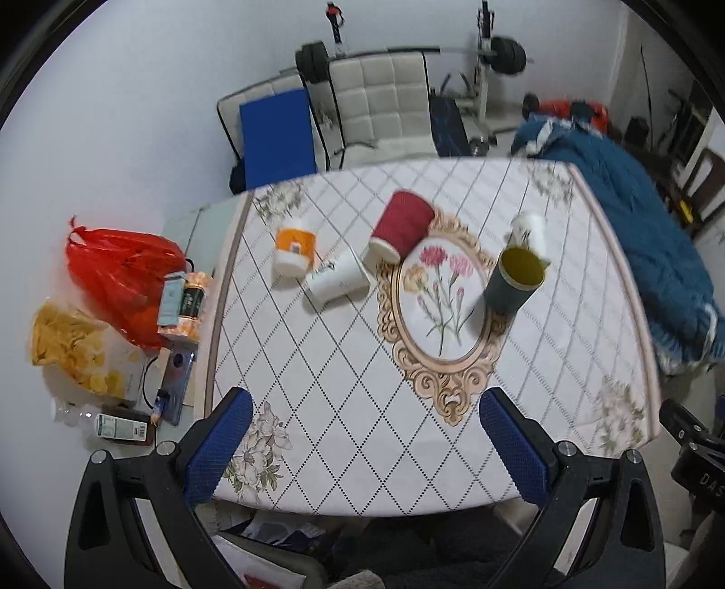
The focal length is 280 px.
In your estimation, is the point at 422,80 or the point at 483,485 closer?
the point at 483,485

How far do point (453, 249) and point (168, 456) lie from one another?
0.489 meters

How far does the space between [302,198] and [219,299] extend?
0.926ft

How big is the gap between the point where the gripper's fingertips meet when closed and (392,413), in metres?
0.280

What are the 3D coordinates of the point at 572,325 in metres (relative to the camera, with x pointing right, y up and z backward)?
(0.358, -0.031, -0.381)

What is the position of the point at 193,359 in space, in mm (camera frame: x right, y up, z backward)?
(-332, -101, -462)

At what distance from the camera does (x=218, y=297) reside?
50.8 cm

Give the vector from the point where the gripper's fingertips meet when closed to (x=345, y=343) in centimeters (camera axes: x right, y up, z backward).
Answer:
(-2.9, -2.1, -30.3)

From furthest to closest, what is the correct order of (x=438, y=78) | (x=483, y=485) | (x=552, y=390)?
(x=438, y=78) → (x=552, y=390) → (x=483, y=485)

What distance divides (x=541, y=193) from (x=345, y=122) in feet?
2.916

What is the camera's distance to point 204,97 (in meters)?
0.736

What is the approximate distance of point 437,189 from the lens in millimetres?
533

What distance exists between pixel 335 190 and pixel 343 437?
0.489 m

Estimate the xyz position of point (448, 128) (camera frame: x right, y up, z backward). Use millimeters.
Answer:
(531, 1134, -1441)

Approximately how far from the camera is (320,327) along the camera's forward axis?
451mm

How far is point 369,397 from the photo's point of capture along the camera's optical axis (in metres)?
0.395

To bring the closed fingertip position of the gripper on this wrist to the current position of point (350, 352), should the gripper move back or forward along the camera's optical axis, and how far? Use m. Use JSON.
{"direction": "forward", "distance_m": 0.297}

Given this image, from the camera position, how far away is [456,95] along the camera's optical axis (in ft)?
5.460

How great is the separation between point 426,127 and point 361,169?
0.706 meters

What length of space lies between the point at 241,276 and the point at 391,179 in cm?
37.9

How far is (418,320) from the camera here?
43.0 centimetres

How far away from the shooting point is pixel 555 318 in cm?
39.2

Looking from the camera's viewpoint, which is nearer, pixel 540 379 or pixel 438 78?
pixel 540 379

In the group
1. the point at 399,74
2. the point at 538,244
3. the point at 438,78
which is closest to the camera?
the point at 538,244

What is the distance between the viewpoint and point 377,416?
38.2cm

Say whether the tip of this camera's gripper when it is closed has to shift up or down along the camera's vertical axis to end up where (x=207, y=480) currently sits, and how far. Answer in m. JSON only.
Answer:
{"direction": "down", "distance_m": 0.025}

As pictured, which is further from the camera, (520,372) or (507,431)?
(520,372)
